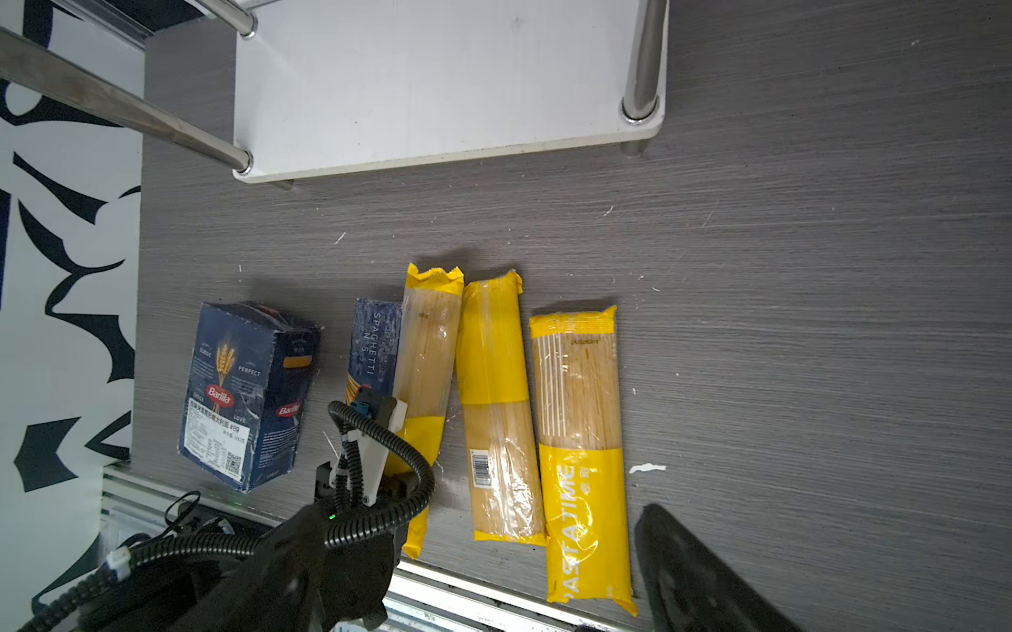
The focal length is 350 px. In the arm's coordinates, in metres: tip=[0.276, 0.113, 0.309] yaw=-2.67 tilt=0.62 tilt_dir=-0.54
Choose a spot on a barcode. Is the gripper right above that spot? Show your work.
Barcode: pixel (481, 469)
Where the gripper would land: (586, 388)
Gap right in the picture ~ -0.109 m
Gap up in the picture ~ -0.086 m
Picture right, in the arm's axes = (cos(yaw), sin(yaw)) = (cos(-2.67), sin(-2.67)) = (-0.891, -0.454)
Picture up, in the arm's axes = (-sin(yaw), cos(yaw)) = (0.454, -0.891)
Move = gap right * picture right + gap up * picture up = -0.109 * (-0.891, -0.454) + (-0.086) * (0.454, -0.891) = (0.058, 0.126) m
Target = tip + move = (0.276, 0.113) + (0.058, 0.126) = (0.334, 0.239) m
Distance to move = sqrt(0.058**2 + 0.126**2) = 0.139 m
Lined up (within 0.02 m)? 0.139 >= 0.02, so no
